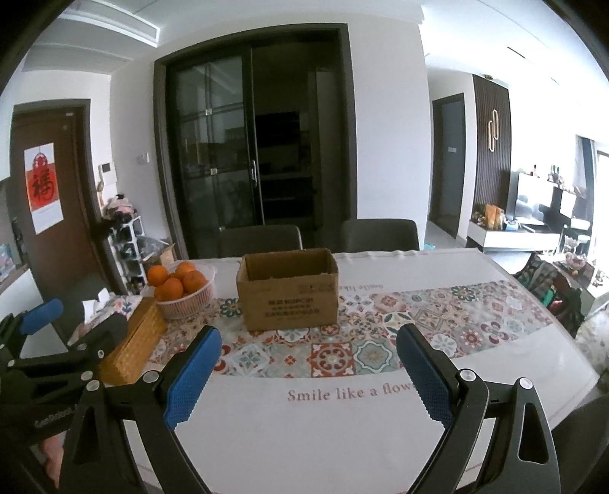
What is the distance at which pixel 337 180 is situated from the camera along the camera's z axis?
182.4 centimetres

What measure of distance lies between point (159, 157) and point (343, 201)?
1.588 metres

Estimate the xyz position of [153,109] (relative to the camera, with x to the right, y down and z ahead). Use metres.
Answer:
(-1.262, -1.249, 1.302)

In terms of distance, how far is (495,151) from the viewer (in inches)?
79.10

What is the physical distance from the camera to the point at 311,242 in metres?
2.114

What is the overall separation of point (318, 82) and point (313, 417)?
6.673 ft

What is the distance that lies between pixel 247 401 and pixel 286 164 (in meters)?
1.764

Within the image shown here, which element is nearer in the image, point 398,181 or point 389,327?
point 389,327

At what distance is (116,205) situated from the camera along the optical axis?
4.923ft

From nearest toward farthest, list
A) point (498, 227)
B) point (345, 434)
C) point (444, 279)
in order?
point (345, 434) → point (444, 279) → point (498, 227)

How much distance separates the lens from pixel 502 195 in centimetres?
226.3

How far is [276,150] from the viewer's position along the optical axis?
5.700 feet

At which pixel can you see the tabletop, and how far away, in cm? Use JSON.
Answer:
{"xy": [304, 436], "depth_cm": 32.2}

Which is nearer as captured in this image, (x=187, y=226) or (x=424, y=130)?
(x=424, y=130)

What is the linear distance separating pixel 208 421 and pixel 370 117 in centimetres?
180.8

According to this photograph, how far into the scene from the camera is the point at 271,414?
1.194ft

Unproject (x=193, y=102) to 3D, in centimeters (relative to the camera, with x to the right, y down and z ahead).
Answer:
(-92.5, -128.4, 139.8)

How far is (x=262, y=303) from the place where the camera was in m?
0.532
